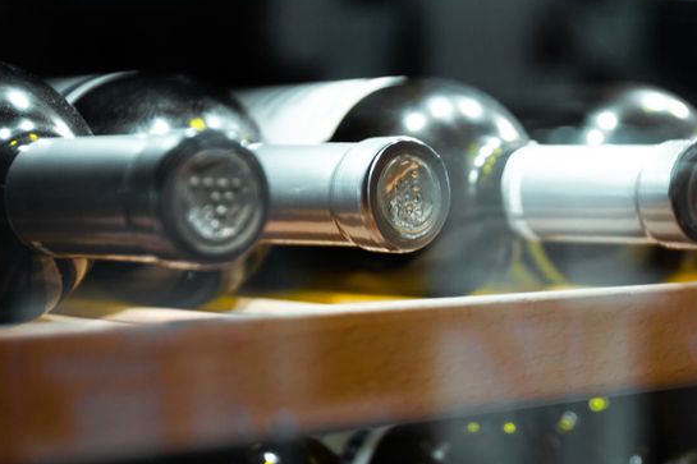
Looking at the picture, what's the actual width of the bottle neck at pixel (138, 197)? Reply in plain English.
In reality, the bottle neck at pixel (138, 197) is 2.7 cm wide.
distance camera the wine bottle label at pixel (308, 108)
Reply in plain English.
The camera sees the wine bottle label at pixel (308, 108) at a depth of 56.6 cm.
Need the farther of the wine bottle at pixel (507, 182) and the bottle neck at pixel (138, 197) from the camera. Reply in plain English.
Of the wine bottle at pixel (507, 182) and the bottle neck at pixel (138, 197), the more distant from the viewpoint is the wine bottle.
